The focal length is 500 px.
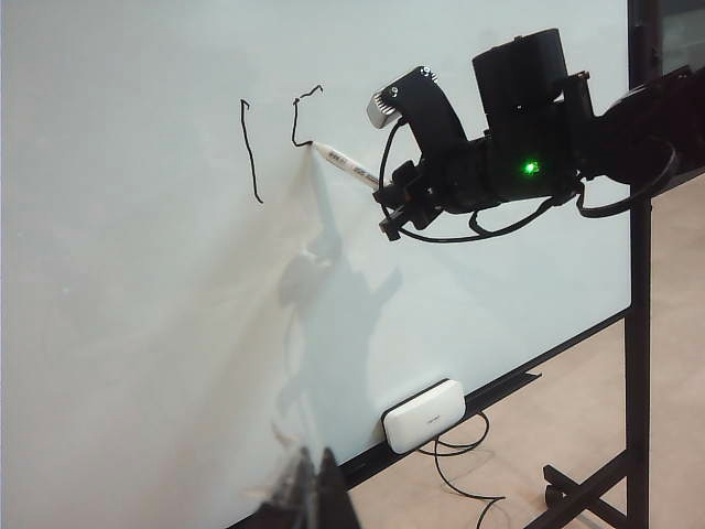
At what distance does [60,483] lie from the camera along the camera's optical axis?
500 millimetres

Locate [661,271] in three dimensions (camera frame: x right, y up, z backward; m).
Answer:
(1.487, -0.029, -2.499)

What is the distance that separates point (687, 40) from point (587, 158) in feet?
12.928

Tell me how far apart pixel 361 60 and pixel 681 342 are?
74.89 inches

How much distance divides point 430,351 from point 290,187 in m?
0.310

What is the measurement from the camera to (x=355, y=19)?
552 mm

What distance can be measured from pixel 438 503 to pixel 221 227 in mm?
1203

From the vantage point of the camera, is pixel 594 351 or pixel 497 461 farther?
pixel 594 351

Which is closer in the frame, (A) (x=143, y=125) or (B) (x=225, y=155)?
(A) (x=143, y=125)

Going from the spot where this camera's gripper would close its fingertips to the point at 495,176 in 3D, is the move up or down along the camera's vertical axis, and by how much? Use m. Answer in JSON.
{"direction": "up", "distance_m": 0.106}

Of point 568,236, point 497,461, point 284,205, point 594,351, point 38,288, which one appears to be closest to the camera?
point 38,288

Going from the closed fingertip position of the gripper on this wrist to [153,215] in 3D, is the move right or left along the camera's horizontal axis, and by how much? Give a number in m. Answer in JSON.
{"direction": "left", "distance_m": 0.196}

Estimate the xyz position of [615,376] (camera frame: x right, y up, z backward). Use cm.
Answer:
(90.9, -39.7, -180.6)

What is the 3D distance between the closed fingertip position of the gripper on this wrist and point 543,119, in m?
0.320

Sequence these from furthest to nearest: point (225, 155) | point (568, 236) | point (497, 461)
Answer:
point (497, 461)
point (568, 236)
point (225, 155)

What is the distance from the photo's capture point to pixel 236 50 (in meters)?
0.499

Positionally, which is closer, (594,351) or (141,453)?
(141,453)

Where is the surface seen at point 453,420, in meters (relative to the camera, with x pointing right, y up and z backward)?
(0.130, -0.220, -0.714)

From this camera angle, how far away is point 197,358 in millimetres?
544

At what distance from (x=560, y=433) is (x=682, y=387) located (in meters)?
0.477

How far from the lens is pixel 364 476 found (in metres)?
0.660

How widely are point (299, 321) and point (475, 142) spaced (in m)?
0.301

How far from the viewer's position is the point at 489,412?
1747 millimetres

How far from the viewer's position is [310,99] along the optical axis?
1.793 feet

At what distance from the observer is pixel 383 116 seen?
422mm

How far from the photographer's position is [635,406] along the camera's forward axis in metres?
1.011

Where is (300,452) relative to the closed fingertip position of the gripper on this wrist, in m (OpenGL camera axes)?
(-0.069, -0.197, -0.538)
